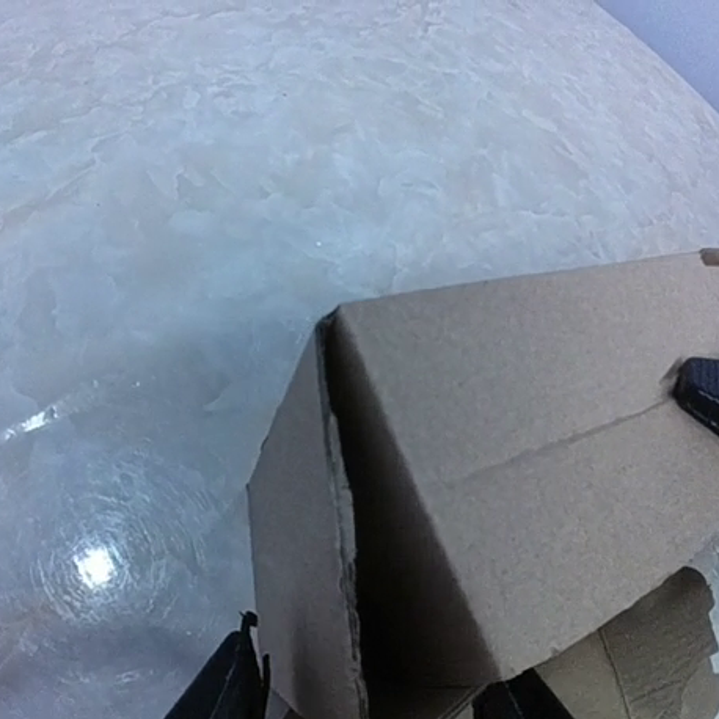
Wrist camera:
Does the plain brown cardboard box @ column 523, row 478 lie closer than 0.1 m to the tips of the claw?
Yep
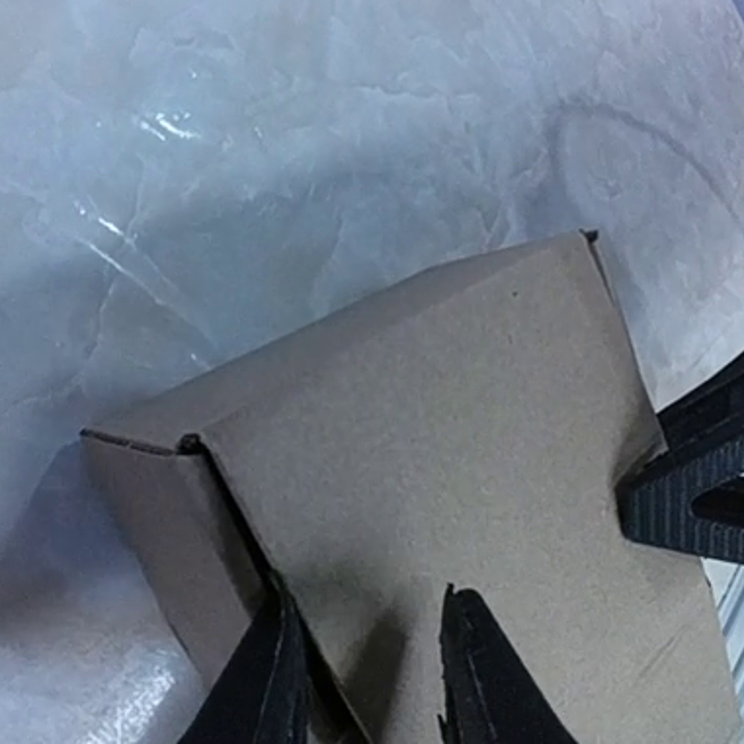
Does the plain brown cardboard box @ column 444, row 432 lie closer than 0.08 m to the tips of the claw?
Yep
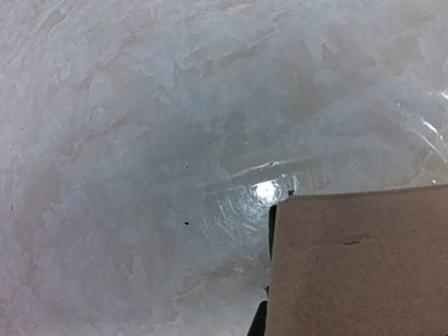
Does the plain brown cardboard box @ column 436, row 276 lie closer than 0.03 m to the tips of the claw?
Nope
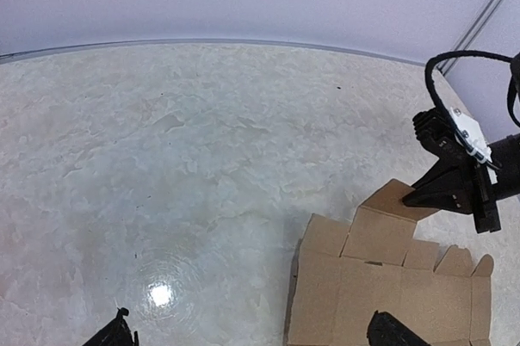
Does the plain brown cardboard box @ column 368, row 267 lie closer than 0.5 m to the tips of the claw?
Yep
